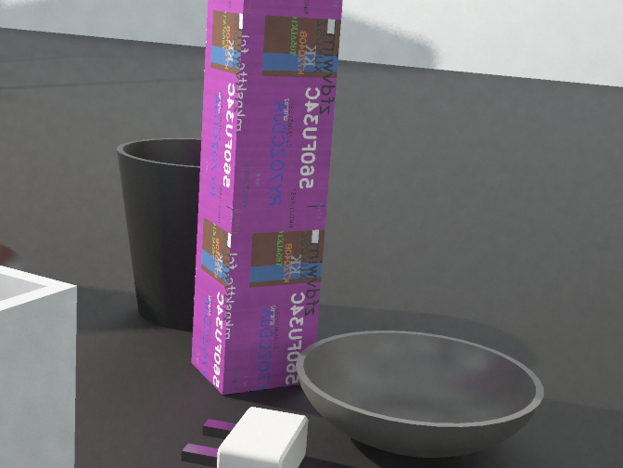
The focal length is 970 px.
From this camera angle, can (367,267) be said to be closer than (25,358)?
No

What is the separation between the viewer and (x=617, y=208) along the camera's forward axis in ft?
2.915

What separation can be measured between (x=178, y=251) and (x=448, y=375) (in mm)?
145

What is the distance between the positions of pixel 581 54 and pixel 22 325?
233.9 centimetres

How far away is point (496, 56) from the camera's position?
251.9cm

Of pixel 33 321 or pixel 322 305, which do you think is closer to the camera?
pixel 33 321

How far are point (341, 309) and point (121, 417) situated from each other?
0.183 m

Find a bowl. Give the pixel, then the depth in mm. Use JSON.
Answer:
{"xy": [418, 391], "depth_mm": 424}

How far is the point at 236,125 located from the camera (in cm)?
38.8

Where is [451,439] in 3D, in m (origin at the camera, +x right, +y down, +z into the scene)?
(0.050, 0.074, 0.347)

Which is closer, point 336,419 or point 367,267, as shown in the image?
point 336,419

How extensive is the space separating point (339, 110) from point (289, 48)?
109.9 centimetres

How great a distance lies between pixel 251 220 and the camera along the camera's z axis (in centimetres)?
40.2

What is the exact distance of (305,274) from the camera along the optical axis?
0.420 meters

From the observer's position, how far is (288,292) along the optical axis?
0.419 m

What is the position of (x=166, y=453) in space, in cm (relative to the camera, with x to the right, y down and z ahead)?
(-5.4, 8.2, 36.2)

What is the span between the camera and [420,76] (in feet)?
7.488

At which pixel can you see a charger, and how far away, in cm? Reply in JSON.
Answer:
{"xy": [253, 441], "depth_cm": 33.9}

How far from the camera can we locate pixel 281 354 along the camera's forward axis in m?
0.425
